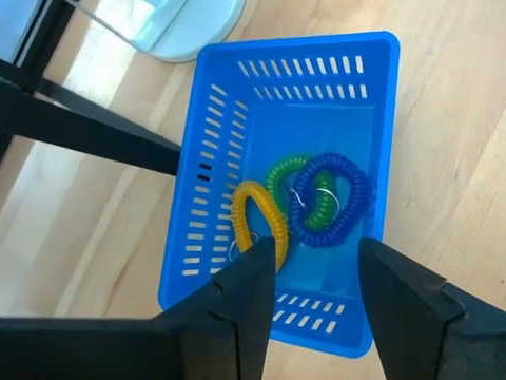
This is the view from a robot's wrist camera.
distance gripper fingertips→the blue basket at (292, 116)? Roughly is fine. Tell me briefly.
My estimate: 0.14 meters.
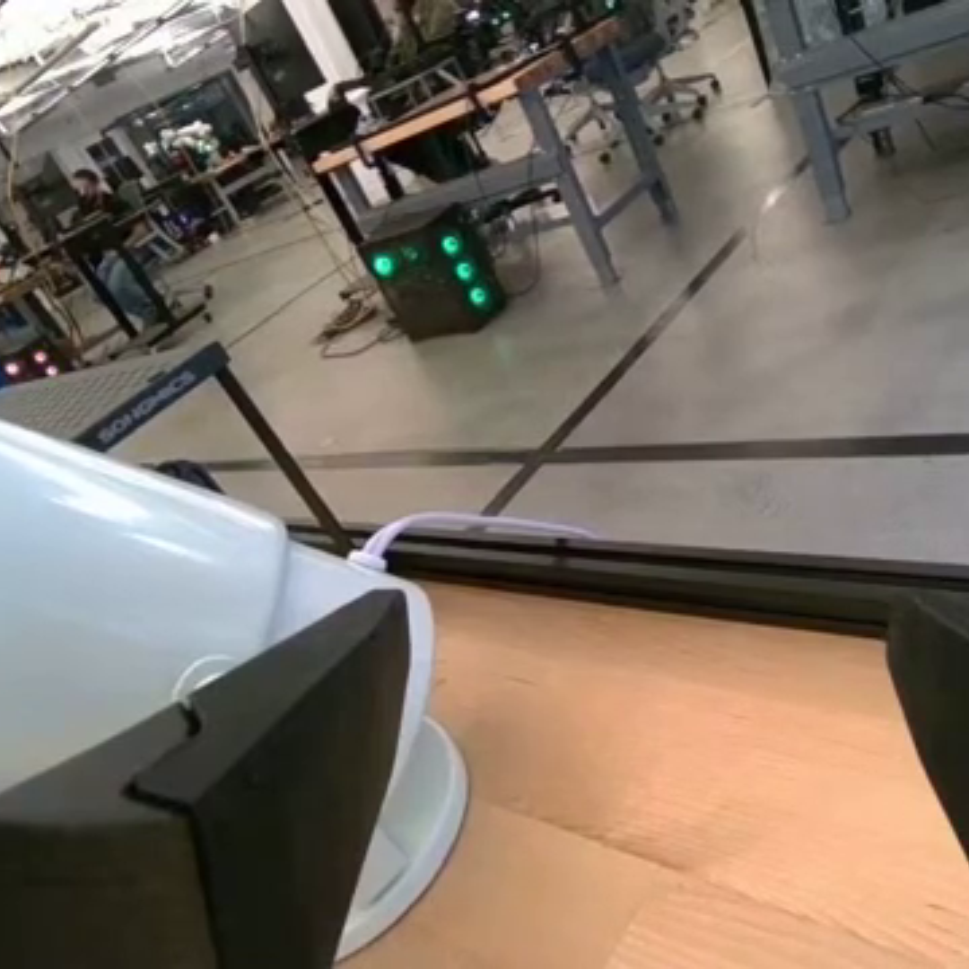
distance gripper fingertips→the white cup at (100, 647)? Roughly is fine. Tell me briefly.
My estimate: 0.18 meters.
